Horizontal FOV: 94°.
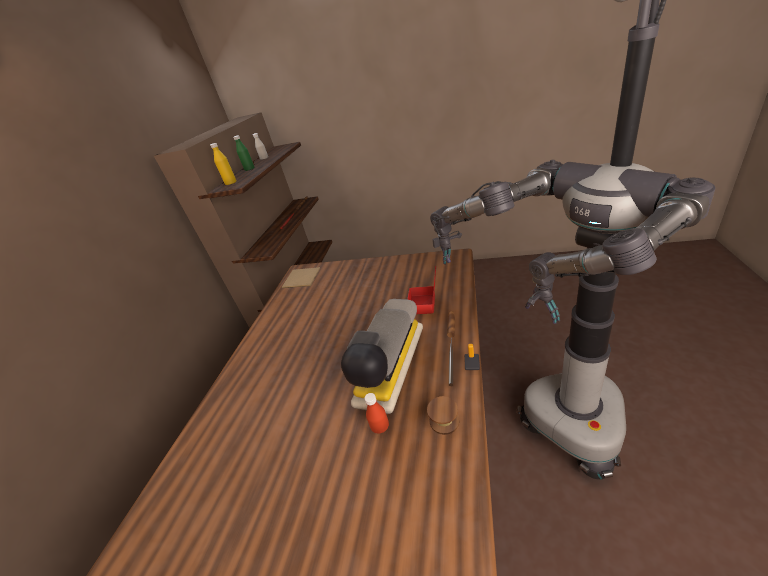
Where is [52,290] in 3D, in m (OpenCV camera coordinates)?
(-1.394, 0.011, 1.512)

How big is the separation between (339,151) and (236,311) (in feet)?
4.695

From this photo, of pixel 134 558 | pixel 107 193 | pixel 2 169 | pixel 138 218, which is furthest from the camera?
pixel 138 218

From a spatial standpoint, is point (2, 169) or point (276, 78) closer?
point (2, 169)

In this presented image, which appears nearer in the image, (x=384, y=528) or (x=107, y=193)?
(x=384, y=528)

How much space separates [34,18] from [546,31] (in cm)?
254.1

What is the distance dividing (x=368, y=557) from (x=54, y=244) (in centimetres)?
173.5

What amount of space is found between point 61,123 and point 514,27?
7.924 feet

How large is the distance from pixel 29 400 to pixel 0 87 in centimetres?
121.9

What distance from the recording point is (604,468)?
1.469 m

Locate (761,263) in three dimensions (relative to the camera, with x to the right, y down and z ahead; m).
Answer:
(2.386, -0.155, 2.273)

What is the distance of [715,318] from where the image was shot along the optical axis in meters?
2.100

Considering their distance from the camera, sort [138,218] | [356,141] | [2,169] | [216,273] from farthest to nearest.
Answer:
1. [356,141]
2. [216,273]
3. [138,218]
4. [2,169]

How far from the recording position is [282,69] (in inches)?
97.19

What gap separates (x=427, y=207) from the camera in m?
2.900

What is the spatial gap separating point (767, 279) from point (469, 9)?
246.5 cm

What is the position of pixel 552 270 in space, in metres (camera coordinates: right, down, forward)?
(0.450, -0.047, 0.960)

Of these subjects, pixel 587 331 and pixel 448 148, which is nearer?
pixel 587 331

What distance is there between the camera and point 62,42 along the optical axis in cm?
162.0

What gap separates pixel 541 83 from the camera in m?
2.284

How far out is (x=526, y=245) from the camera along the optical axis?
2962 mm

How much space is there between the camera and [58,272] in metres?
1.538

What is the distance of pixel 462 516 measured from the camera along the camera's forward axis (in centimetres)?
87.3
